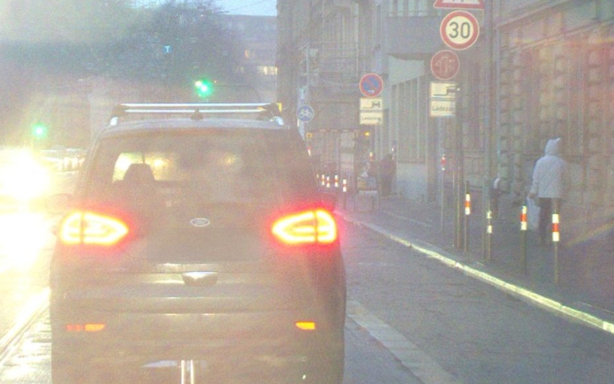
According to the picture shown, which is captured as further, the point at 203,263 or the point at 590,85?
the point at 590,85

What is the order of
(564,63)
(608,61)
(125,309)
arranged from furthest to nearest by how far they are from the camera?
(564,63)
(608,61)
(125,309)

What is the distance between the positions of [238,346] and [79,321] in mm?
926

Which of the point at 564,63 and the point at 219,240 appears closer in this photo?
the point at 219,240

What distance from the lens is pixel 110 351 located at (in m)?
13.1

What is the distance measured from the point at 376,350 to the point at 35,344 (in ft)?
6.42

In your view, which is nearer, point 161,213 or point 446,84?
point 161,213

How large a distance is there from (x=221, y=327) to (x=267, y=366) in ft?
1.27

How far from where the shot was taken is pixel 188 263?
518 inches

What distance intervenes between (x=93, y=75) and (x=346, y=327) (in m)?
2.05

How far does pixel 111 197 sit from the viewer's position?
13210 millimetres

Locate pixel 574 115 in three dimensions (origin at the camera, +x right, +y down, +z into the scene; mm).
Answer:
(4949, -1409, 42492)

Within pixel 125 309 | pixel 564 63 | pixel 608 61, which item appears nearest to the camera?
pixel 125 309

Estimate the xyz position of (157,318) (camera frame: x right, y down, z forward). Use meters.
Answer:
(-0.86, 0.72, 13.10)

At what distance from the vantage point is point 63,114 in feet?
42.8

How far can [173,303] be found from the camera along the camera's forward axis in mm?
13138

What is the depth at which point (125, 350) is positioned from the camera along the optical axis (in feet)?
43.0

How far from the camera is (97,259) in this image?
13237mm

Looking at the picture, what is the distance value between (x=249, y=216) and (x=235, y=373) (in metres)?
0.90

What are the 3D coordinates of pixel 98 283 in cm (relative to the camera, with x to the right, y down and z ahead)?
(-120, 52, 1314)

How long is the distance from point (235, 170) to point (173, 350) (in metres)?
1.09

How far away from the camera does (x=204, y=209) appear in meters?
13.2

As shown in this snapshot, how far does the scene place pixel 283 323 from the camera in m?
13.2
